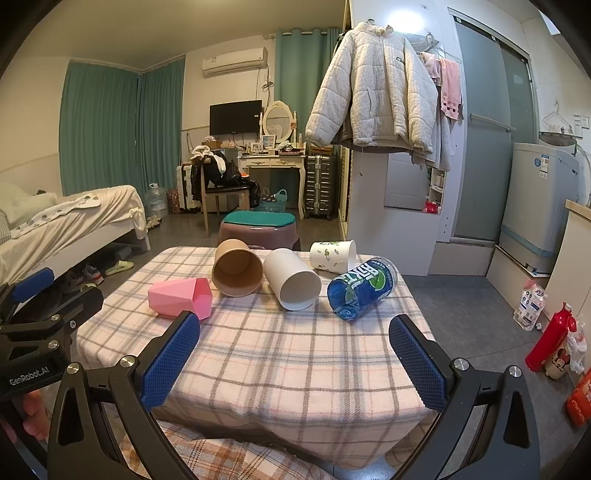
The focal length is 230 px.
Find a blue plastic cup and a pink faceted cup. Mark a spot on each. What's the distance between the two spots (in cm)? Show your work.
Blue plastic cup: pixel (362, 288), depth ~ 30.5 cm
Pink faceted cup: pixel (181, 297), depth ~ 28.7 cm
Gap across the image ~ 25.4 cm
Depth gap = 30.5 - 28.7 = 1.8 cm
Straight-line distance = sqrt(gap across the image**2 + depth gap**2) = sqrt(25.4**2 + 1.8**2) = 25.5 cm
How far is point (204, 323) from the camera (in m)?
0.31
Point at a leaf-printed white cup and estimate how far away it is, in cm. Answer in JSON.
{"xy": [332, 256], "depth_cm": 42.3}
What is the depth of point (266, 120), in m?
2.46
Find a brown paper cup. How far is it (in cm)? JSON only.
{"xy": [237, 272], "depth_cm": 45.0}
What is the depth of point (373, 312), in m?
0.34
